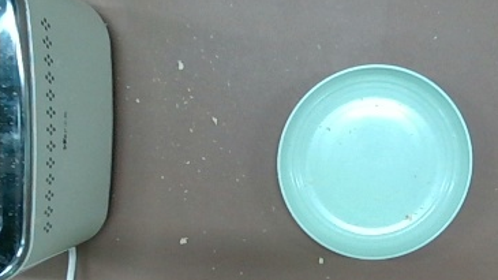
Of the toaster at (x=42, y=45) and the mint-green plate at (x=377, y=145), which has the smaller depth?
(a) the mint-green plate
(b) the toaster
(b)
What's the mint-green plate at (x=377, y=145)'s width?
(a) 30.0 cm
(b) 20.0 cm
(b)
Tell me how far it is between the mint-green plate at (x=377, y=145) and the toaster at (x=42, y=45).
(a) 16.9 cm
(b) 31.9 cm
(b)
